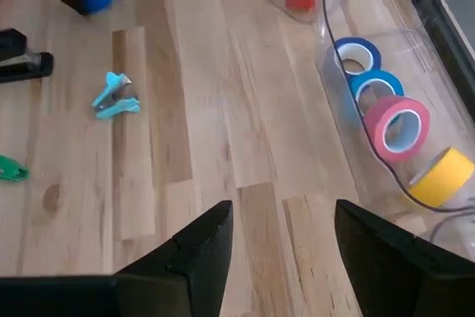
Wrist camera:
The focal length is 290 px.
Forward distance along the gripper's axis, fingertips to the black stapler at [3, 63]?
1. 15.9cm
2. 27.2cm
2
gap between jaw tips and the blue tape roll at [357, 49]?
1. 29.1cm
2. 9.7cm
3. 16.8cm
1
How far is the teal staple remover at [116, 101] displaced sideways from the gripper fingers?
1. left: 17.6cm
2. right: 17.6cm
1
Would you say the yellow tape roll at [435, 184] is less than 10cm from the gripper's fingertips?
1. No
2. Yes
1
wrist camera vertical offset from the tool axis to the teal staple remover at [116, 101]
up: 0.3cm
how do i move the hand so it points straight at the black stapler at [3, 63], left/right and up/down
1. left: 32.1cm, then up: 4.4cm
2. right: 32.1cm, then up: 4.4cm
3. right: 32.1cm, then down: 4.4cm
4. left: 32.1cm, then down: 4.4cm
1
How far past the fingertips, in the pointing direction, is the teal staple remover at [116, 101]?
1. 14.5cm
2. 24.2cm
2
